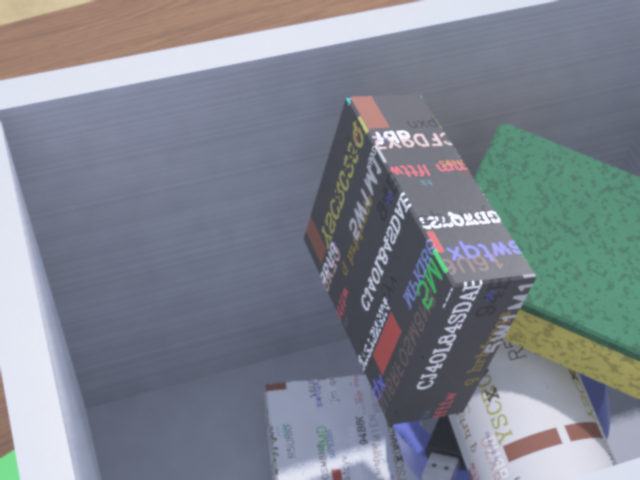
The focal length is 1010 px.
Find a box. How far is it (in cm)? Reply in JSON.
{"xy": [413, 258], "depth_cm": 31.1}
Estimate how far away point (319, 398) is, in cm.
48.6
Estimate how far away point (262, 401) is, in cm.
51.7
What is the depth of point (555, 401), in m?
0.370
